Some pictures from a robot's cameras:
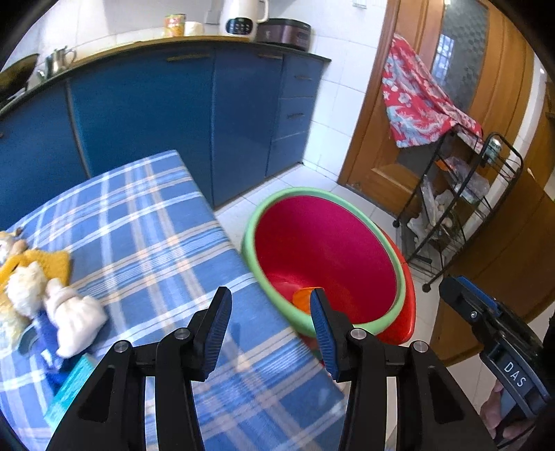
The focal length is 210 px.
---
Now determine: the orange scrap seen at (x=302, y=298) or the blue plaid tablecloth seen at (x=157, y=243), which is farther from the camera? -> The orange scrap.
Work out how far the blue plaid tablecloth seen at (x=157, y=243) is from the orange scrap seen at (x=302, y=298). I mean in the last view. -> About 0.343 m.
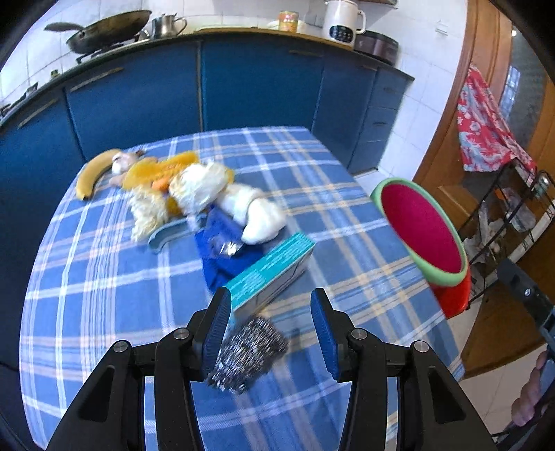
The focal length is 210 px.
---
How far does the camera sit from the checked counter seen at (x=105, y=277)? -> About 0.187 m.
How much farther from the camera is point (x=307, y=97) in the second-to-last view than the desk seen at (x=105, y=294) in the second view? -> 0.861 m.
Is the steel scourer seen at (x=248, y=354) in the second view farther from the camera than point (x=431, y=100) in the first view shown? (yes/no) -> No.
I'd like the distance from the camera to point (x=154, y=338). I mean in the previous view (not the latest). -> About 0.155 m.
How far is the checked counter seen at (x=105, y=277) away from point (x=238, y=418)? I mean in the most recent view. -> About 0.202 m.
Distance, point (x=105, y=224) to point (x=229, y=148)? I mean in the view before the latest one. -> About 0.725 m.
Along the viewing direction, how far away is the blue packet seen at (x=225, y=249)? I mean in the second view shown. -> About 0.198 m.
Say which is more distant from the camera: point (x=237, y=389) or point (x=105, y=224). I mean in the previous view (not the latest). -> Point (x=105, y=224).
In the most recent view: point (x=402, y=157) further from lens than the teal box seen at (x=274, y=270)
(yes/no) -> Yes.
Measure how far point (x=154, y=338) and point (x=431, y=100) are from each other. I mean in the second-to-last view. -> About 1.259 m.
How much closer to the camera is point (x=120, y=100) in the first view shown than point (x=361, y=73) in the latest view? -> 0.331 m.
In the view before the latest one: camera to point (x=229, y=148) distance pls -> About 0.853 m.
